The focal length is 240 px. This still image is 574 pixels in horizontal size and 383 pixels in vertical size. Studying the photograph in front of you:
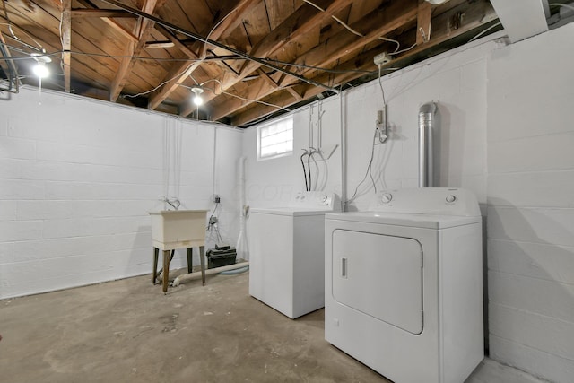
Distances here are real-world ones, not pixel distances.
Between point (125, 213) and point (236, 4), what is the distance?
2.70 meters

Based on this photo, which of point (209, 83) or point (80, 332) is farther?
point (209, 83)

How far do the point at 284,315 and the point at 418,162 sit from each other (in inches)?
66.6

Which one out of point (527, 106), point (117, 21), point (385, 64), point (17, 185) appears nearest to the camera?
point (527, 106)

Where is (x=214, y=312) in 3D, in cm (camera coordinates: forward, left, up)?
(215, 64, -107)

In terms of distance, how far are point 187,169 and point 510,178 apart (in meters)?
3.49

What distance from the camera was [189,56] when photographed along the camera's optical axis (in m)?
2.01

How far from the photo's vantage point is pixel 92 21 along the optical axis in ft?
6.08

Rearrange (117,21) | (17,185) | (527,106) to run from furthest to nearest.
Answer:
(17,185) > (117,21) > (527,106)

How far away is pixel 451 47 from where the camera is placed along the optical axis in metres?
1.89

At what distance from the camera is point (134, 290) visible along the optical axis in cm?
264

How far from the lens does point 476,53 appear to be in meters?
1.71

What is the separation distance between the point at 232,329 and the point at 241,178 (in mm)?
2456

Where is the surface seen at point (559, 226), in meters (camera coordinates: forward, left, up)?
(1.35, -1.51, -0.19)

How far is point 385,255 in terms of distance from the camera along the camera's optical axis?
1.37 metres

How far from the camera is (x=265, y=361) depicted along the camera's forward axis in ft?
4.97

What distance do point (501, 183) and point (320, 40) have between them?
176 cm

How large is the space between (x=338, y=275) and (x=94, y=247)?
286cm

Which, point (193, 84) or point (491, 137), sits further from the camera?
point (193, 84)

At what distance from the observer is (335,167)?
264cm

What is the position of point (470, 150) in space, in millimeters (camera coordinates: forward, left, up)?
(1738, -1310, 295)

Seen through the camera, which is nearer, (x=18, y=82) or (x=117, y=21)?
(x=117, y=21)

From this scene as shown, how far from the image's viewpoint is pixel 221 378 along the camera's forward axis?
138 centimetres
